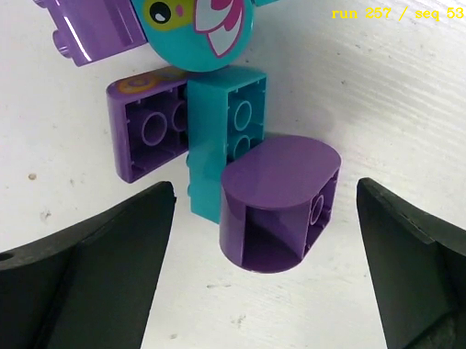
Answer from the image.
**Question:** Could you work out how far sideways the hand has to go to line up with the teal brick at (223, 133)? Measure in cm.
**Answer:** The off-center distance of the teal brick at (223, 133) from the gripper centerline is 1.6 cm to the left.

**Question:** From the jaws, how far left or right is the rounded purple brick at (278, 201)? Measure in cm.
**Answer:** For the fingers to line up with the rounded purple brick at (278, 201), the hand should shift 0.5 cm to the right.

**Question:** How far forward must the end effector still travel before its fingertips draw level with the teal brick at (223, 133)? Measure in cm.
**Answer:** Measured along the approach axis, the fingertips are short of the teal brick at (223, 133) by 1.3 cm.

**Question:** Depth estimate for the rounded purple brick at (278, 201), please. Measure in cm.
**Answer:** Measured from the camera, the rounded purple brick at (278, 201) is 12.9 cm away.

